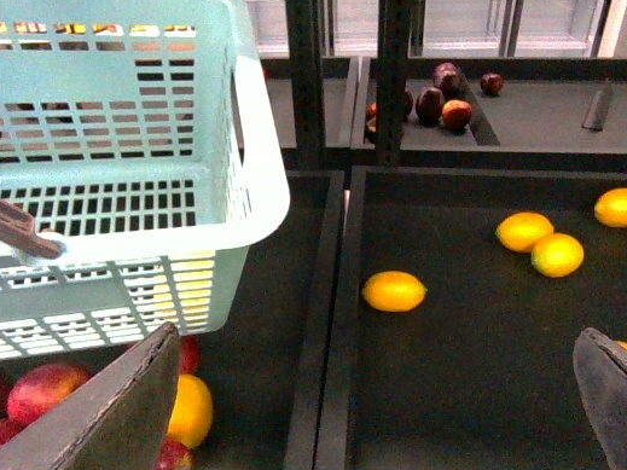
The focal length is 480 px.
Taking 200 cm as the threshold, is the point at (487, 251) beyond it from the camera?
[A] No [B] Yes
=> [A] No
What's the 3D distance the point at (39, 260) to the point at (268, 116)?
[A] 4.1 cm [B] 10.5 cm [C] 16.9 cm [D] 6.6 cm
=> [C] 16.9 cm
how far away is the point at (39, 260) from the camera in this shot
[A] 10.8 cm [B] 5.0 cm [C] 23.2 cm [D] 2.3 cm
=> [C] 23.2 cm
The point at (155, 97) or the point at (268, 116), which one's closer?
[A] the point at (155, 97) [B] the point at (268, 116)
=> [B] the point at (268, 116)
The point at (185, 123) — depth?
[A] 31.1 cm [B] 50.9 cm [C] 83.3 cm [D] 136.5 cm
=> [B] 50.9 cm
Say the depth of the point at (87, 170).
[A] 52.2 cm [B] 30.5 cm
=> [A] 52.2 cm
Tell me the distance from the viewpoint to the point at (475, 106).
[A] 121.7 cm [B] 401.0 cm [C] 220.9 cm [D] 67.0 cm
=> [A] 121.7 cm
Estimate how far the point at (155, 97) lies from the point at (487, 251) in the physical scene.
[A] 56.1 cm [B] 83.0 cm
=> [A] 56.1 cm
